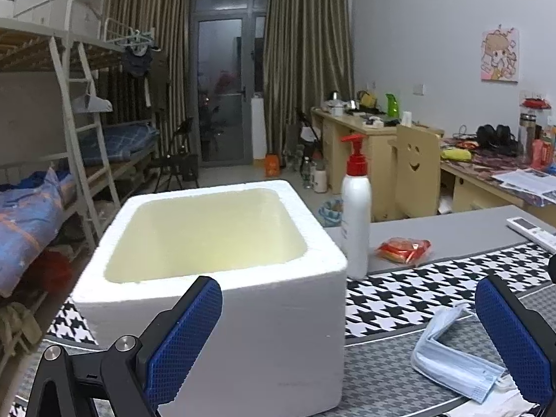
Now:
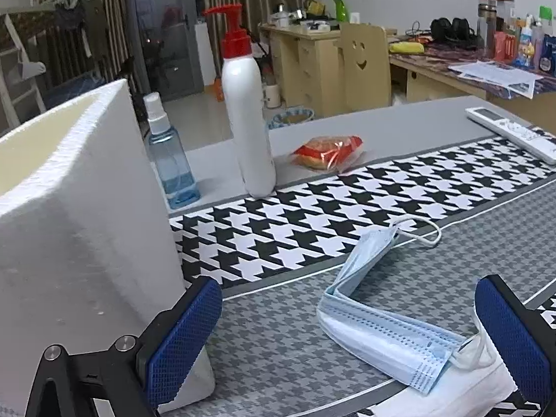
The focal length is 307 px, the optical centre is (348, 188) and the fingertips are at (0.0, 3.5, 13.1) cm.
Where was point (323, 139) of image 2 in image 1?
[401, 240]
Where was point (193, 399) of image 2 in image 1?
[322, 410]
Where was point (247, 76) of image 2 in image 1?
[366, 192]
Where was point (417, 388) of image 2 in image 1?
[475, 399]
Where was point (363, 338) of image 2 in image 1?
[444, 368]
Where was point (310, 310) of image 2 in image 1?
[403, 356]
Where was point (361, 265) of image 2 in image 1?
[439, 329]
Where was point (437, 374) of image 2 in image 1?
[487, 390]
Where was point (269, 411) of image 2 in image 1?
[378, 416]
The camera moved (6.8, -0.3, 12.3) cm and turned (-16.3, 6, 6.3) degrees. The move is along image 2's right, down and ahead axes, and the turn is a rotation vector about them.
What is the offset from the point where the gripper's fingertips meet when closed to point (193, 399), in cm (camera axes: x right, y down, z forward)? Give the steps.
Same point in image 1: (322, 410)
Lens distortion: too large to triangulate
Depth ≈ 13.8 cm
Right of the camera ≈ -9.6 cm
Down from the camera ≈ 13.1 cm
Offset = (right, down, depth) - fingertips = (-9.6, 13.1, 13.8) - (0.0, 3.5, 13.1) = (-9.6, 9.6, 0.7) cm
Is that point where the fingertips would close? no
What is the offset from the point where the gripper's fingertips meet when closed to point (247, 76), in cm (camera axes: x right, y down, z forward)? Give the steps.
Same point in image 1: (366, 192)
Lens distortion: too large to triangulate
Depth ≈ 25.8 cm
Right of the camera ≈ -9.2 cm
Down from the camera ≈ -10.2 cm
Offset = (right, down, depth) - fingertips = (-9.2, -10.2, 25.8) - (0.0, 3.5, 13.1) = (-9.2, -13.7, 12.7) cm
Is that point where the fingertips would close? no
